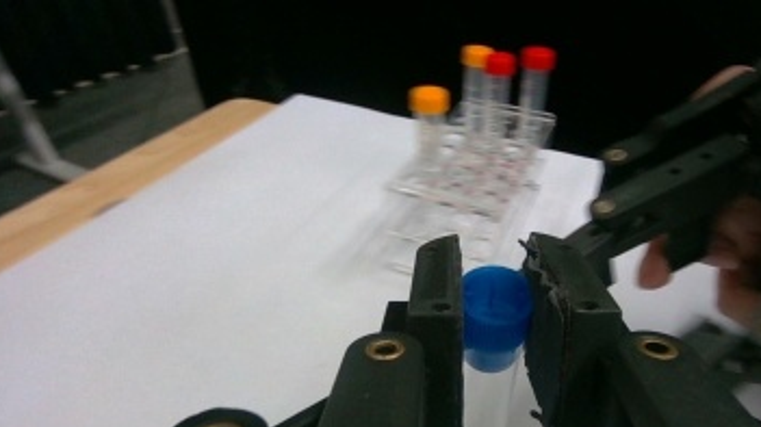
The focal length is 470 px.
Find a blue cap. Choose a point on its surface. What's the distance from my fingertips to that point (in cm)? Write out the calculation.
Where the fingertips would meet: pixel (491, 288), depth ≈ 11.2 cm
Blue cap: pixel (495, 287), depth ≈ 9.0 cm
Ahead = object depth - fingertip depth = 9.0 - 11.2 = -2.2 cm
Right of the fingertips ≈ -0.1 cm
Down from the fingertips ≈ -0.1 cm
Total distance = √(ahead² + right² + down²) = √((-2.2)² + (-0.1)² + (-0.1)²) = 2.2 cm
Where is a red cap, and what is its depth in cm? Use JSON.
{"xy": [501, 59], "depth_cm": 33.7}
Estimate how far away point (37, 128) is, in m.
1.387
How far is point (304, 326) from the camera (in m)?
0.305
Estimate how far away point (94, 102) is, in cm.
185.8
